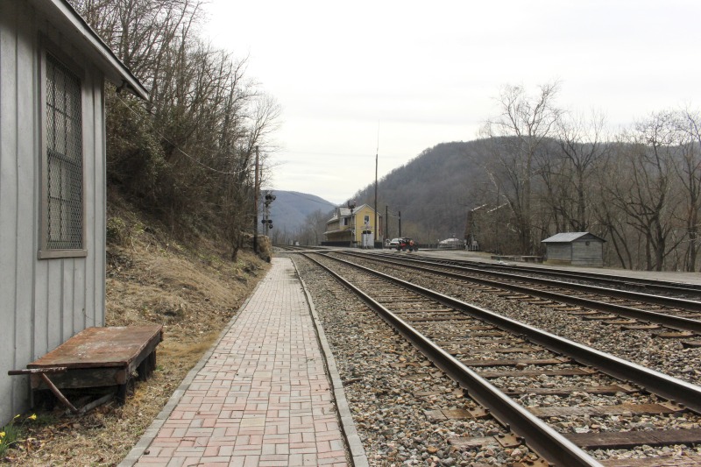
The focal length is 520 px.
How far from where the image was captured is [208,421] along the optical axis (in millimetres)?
4559

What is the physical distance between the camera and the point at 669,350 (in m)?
6.84

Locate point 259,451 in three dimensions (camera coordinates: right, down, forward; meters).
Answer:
(-0.69, 1.66, 3.91)

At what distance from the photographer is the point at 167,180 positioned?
18594 millimetres

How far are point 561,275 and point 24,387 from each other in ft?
57.6

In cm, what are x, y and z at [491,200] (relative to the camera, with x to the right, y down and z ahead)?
(1406, -333, 5150)

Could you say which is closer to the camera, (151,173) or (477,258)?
(151,173)

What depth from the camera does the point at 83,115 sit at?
584 centimetres

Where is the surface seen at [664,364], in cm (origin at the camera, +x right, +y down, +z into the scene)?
(377, 157, 618)

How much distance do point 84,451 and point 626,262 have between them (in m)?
53.9

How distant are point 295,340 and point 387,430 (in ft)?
13.3

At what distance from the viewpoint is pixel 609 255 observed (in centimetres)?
4803

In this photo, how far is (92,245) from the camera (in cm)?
611

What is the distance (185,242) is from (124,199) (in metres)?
2.96

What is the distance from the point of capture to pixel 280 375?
6.13 meters

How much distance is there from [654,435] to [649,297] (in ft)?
27.3

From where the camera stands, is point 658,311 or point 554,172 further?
point 554,172

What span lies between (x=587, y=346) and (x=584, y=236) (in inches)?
860

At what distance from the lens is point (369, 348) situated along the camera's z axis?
25.1 feet

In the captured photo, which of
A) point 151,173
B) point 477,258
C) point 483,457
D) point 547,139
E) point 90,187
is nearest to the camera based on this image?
point 483,457

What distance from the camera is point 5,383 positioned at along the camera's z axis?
4.14m

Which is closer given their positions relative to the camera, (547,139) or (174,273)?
(174,273)

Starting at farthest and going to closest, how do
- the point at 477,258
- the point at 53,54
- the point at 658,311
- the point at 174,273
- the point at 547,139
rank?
the point at 547,139 > the point at 477,258 > the point at 174,273 > the point at 658,311 > the point at 53,54
